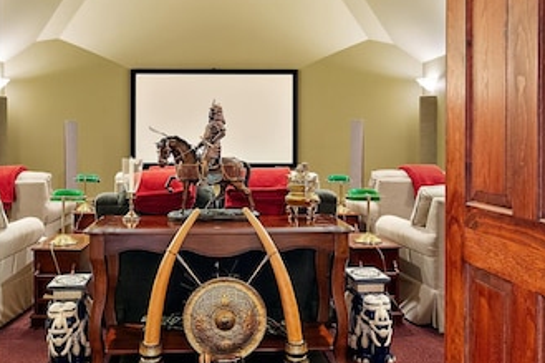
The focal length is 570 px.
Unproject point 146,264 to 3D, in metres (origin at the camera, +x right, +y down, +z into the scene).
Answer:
(-0.69, 0.45, 3.07)

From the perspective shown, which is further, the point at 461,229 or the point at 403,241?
the point at 403,241

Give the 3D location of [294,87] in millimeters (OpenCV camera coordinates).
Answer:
(280, -1294, 7759)

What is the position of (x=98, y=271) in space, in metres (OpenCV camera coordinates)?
(-0.84, 0.43, 2.72)

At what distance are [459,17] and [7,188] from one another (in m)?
4.23

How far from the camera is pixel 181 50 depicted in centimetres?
744

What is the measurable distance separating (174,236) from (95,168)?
524 cm

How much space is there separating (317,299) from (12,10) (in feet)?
14.8

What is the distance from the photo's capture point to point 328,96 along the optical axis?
25.7ft

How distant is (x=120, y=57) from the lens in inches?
292

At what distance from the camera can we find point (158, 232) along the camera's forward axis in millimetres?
2678

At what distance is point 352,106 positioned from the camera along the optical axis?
7880 mm

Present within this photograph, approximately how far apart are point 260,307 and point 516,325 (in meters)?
1.32

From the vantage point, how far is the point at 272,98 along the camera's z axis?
25.4 feet

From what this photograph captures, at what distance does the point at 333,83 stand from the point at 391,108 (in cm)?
87

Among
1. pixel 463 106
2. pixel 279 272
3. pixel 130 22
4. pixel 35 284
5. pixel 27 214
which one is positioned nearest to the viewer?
pixel 463 106

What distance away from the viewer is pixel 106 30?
7.09 m

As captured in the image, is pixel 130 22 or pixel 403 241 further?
pixel 130 22

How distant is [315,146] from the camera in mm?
7842

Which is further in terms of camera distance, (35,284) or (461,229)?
(35,284)

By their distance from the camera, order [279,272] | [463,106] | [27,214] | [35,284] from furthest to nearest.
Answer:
[27,214] → [35,284] → [279,272] → [463,106]

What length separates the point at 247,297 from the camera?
268 centimetres

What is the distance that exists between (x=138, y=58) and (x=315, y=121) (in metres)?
2.56
